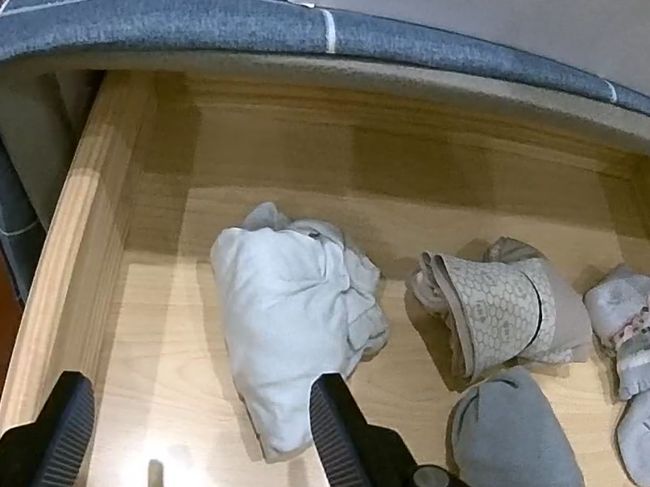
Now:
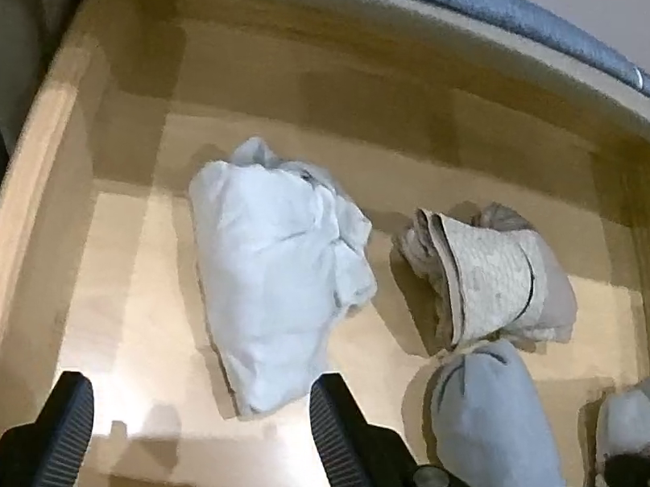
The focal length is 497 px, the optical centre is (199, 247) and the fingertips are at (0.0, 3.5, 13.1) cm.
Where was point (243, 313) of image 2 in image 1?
[261, 362]
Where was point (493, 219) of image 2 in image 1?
[501, 252]
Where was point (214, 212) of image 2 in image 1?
[231, 273]
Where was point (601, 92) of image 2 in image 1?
[572, 114]
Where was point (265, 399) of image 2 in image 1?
[287, 440]
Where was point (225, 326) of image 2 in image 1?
[246, 375]
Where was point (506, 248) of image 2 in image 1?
[510, 278]
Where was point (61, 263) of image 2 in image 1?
[96, 328]
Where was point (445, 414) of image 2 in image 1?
[464, 443]
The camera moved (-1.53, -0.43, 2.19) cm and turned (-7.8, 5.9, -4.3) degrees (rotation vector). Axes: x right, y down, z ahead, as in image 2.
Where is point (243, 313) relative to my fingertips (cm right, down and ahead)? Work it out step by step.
Same point in image 1: (261, 362)
Lens distortion: small
Corrected for the turn = (261, 362) rotated by (7.8, -5.9, 4.3) degrees = (203, 294)
Disparity in x = 203 - 243 = -40 px
Pixels from centre = 203 - 199 = 4 px
Depth = (focal length * move right - pixels from centre * move ahead) / disparity = (497 * (-1.53) - 4 * 2.19) / (-40) = (-760.41 - 8.76) / (-40) = -769.17 / (-40) = 19.2 cm
Right of the camera = (x - centre x) * depth / focal length = (243 - 199) * 19.2 / 497 = 1.7 cm
Down from the camera = (y - centre y) * depth / focal length = (313 - 247) * 19.2 / 497 = 2.5 cm
Offset = (right, down, depth) - fingertips = (1.7, 2.5, 19.2) - (0.0, 3.5, 13.1) = (1.7, -1.0, 6.1) cm
Between the fingers? no
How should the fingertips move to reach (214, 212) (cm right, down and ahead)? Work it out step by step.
Same point in image 1: (231, 273)
Lens distortion: small
Corrected for the turn = (231, 273) rotated by (7.8, -5.9, 4.3) degrees = (180, 206)
Disparity in x = 180 - 214 = -34 px
Pixels from centre = 180 - 199 = -19 px
Depth = (focal length * move right - pixels from centre * move ahead) / disparity = (497 * (-1.53) - (-19) * 2.19) / (-34) = (-760.41 - (-41.61)) / (-34) = -718.8 / (-34) = 21.1 cm
Right of the camera = (x - centre x) * depth / focal length = (214 - 199) * 21.1 / 497 = 0.6 cm
Down from the camera = (y - centre y) * depth / focal length = (212 - 247) * 21.1 / 497 = -1.5 cm
Offset = (right, down, depth) - fingertips = (0.6, -1.5, 21.1) - (0.0, 3.5, 13.1) = (0.6, -5.0, 8.0) cm
Between the fingers? no
